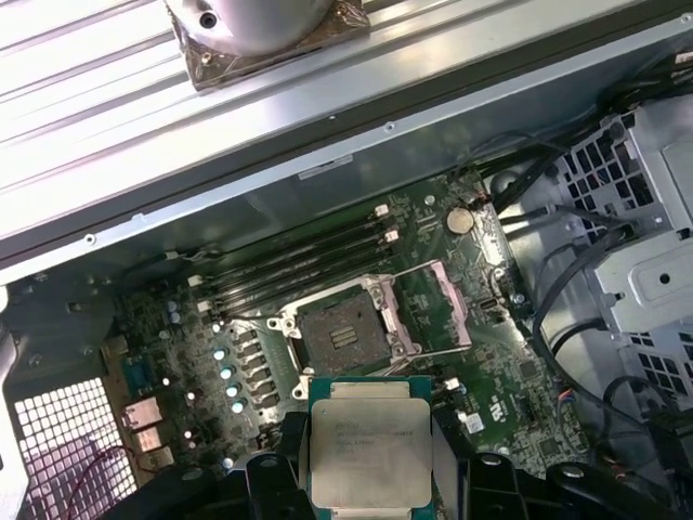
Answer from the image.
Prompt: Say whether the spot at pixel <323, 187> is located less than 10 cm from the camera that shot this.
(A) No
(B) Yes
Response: (A) No

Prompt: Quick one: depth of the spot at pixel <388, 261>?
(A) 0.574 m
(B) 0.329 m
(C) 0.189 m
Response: (B) 0.329 m

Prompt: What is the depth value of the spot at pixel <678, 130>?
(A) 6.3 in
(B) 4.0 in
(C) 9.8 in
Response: (C) 9.8 in

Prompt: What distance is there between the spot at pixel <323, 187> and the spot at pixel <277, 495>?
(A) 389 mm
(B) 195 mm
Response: (B) 195 mm

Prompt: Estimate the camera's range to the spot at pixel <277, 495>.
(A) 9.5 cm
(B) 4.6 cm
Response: (A) 9.5 cm

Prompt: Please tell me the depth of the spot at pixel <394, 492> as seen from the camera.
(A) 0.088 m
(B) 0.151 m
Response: (B) 0.151 m

